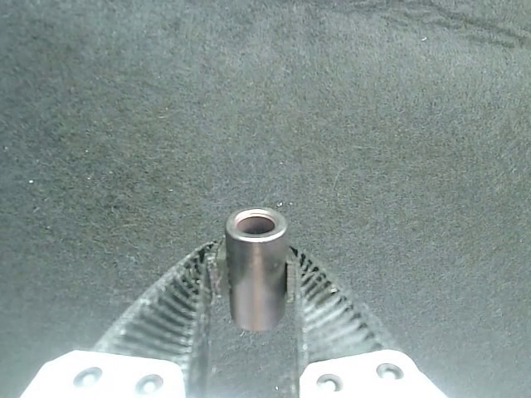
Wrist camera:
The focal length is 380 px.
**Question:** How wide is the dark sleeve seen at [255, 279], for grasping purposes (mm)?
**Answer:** 18mm or so.

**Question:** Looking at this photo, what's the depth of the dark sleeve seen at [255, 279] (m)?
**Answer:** The dark sleeve seen at [255, 279] sits about 0.114m away.

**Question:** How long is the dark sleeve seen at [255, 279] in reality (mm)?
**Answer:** Probably 40mm.

